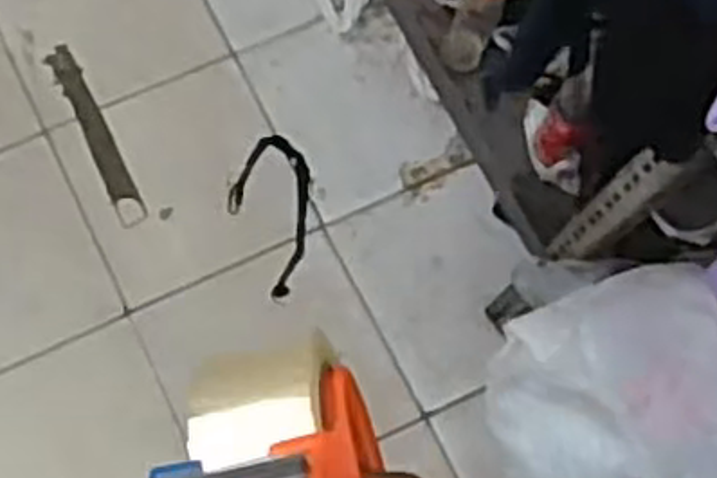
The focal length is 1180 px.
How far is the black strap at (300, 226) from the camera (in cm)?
170.6
